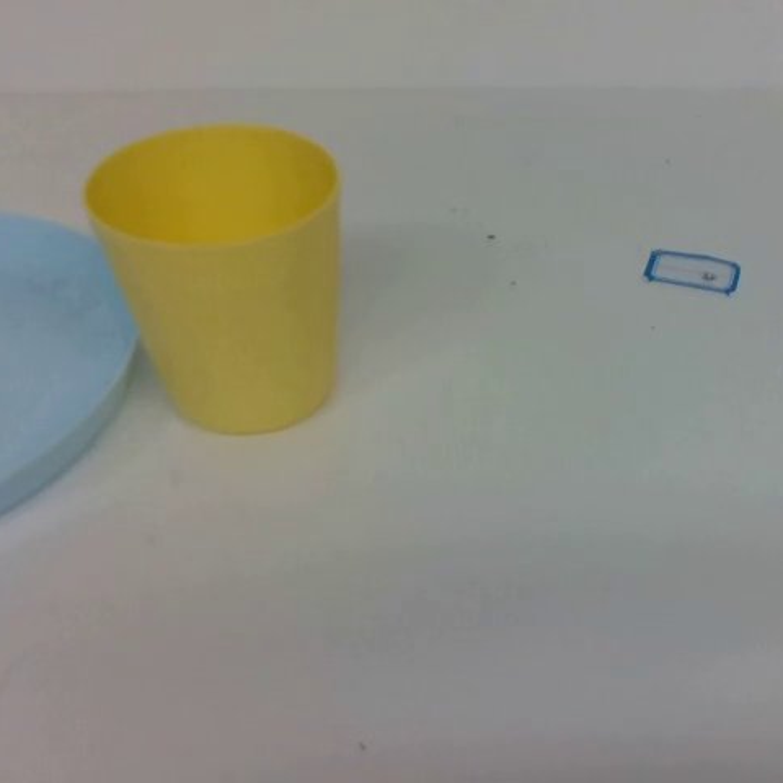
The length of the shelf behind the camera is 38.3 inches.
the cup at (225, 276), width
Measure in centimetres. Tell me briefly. The estimated width of the cup at (225, 276) is 6.6 centimeters.
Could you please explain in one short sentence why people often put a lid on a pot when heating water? A lid keeps heat in, so the water boils faster.
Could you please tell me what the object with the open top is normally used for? Holding drinks
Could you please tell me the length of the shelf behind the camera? 38.3 inches
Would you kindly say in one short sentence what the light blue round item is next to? The light blue round item is next to the yellow cup.
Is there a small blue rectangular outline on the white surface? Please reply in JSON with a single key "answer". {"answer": "yes"}
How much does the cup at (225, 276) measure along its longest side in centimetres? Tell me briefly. The maximum extent of the cup at (225, 276) is roughly 10.2 centimeters.
